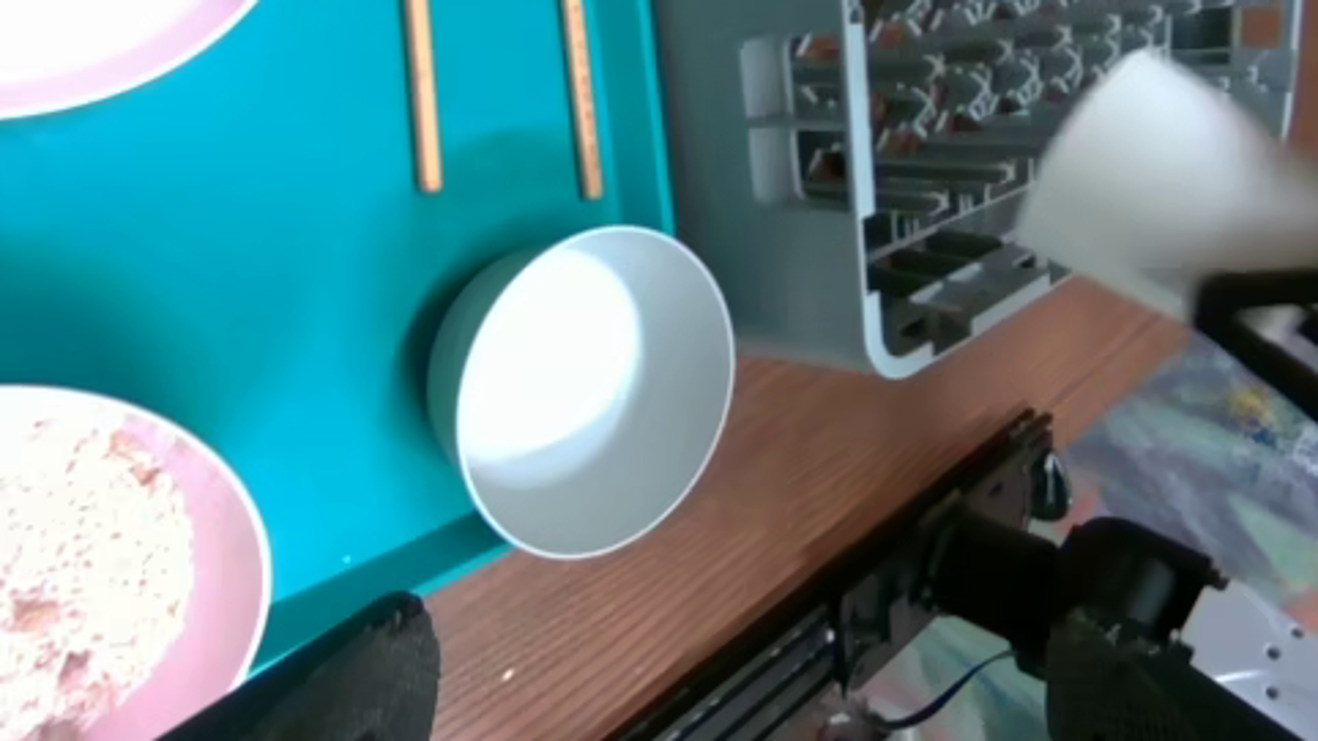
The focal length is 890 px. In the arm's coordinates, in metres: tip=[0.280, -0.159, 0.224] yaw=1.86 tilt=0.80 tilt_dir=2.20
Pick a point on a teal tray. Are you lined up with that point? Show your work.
Teal tray: at (176, 250)
Where the gripper would land if lowered straight down: (186, 311)
Error right in the picture ≈ -0.001 m
Error up in the picture ≈ 0.018 m
Picture right, in the arm's axes = (cos(yaw), sin(yaw)) = (cos(1.86), sin(1.86)) = (-0.285, 0.958)
Picture up, in the arm's axes = (-sin(yaw), cos(yaw)) = (-0.958, -0.285)
Move = error right × picture right + error up × picture up = -0.001 × (-0.285, 0.958) + 0.018 × (-0.958, -0.285) = (-0.017, -0.006) m
New position = tip + move = (0.280, -0.159) + (-0.017, -0.006) = (0.263, -0.165) m
Distance to move = √((-0.017)² + (-0.006)²) = 0.018 m
Lined up (within 0.02 m)? 0.018 < 0.02, so yes
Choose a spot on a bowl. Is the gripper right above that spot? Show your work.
Bowl: at (583, 365)
Where the gripper would land if lowered straight down: (186, 311)
Error right in the picture ≈ 0.135 m
Error up in the picture ≈ -0.039 m
Picture right, in the arm's axes = (cos(yaw), sin(yaw)) = (cos(1.86), sin(1.86)) = (-0.285, 0.958)
Picture up, in the arm's axes = (-sin(yaw), cos(yaw)) = (-0.958, -0.285)
Move = error right × picture right + error up × picture up = 0.135 × (-0.285, 0.958) + (-0.039) × (-0.958, -0.285) = (-0.001, 0.140) m
New position = tip + move = (0.280, -0.159) + (-0.001, 0.140) = (0.279, -0.019) m
Distance to move = √((-0.001)² + 0.140²) = 0.140 m
Lined up (within 0.02 m)? 0.140 ≥ 0.02, so no
